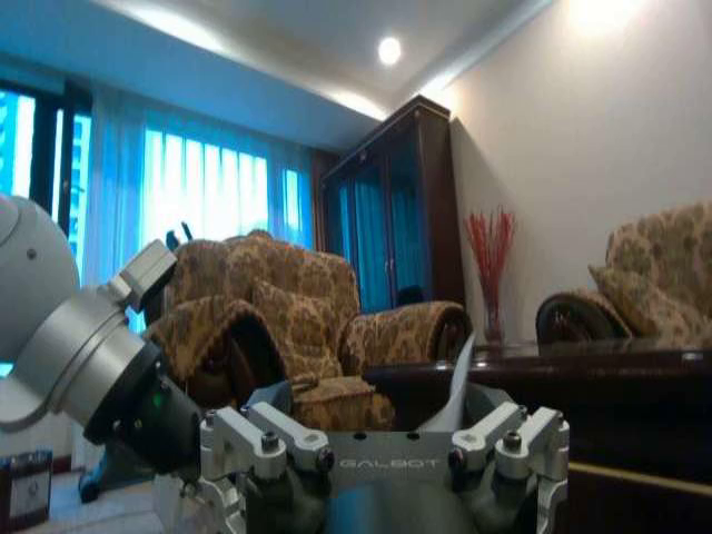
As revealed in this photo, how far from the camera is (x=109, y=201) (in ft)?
10.04

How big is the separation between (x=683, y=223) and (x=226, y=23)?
310.0 centimetres

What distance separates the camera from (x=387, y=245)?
10.680 feet

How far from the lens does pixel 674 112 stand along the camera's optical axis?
2.00 metres

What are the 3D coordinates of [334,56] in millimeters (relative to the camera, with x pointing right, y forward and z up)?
(-229, 3260, 1468)

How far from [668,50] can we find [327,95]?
8.007 feet

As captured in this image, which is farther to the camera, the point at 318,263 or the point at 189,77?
the point at 189,77

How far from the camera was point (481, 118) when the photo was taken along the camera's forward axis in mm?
3007

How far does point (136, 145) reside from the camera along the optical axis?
3.23m

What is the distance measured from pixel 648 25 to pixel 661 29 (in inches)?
3.11

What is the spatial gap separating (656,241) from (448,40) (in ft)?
6.92

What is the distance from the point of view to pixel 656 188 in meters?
2.04

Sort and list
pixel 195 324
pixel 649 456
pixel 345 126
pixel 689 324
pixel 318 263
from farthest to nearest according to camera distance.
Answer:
pixel 345 126
pixel 318 263
pixel 689 324
pixel 195 324
pixel 649 456

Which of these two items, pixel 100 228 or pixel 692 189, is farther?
pixel 100 228

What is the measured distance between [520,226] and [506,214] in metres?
0.14

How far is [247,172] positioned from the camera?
12.654 feet

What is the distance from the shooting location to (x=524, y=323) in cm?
261.0

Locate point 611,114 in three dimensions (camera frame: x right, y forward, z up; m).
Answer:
(1.575, 2.241, 0.742)

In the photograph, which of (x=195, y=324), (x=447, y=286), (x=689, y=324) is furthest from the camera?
(x=447, y=286)

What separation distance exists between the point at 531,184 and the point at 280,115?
235.3 cm

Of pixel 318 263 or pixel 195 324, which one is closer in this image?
pixel 195 324

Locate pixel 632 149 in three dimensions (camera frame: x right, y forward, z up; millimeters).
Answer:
(1633, 2142, 550)

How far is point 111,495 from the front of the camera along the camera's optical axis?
2028 millimetres
